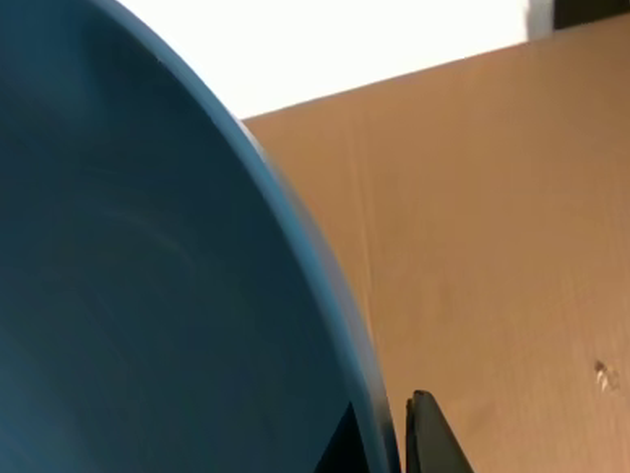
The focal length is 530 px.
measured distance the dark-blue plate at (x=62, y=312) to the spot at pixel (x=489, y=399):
38 cm
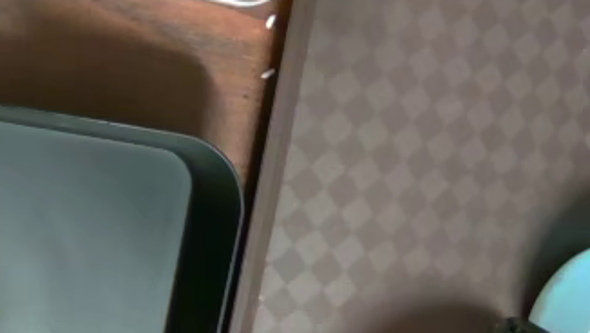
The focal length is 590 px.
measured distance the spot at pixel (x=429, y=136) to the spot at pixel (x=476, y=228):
5 cm
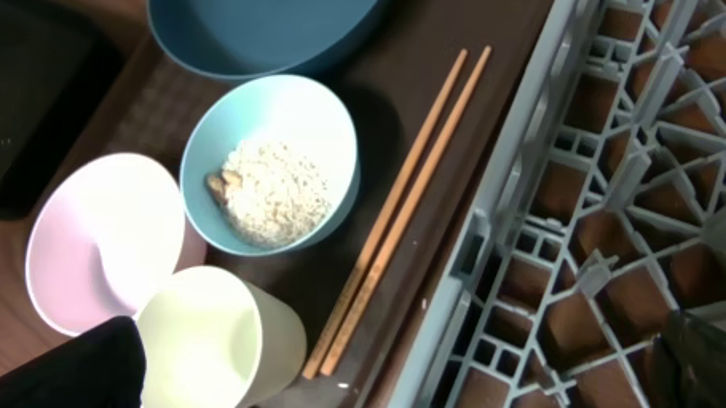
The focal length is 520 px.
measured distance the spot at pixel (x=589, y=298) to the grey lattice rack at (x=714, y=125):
13 cm
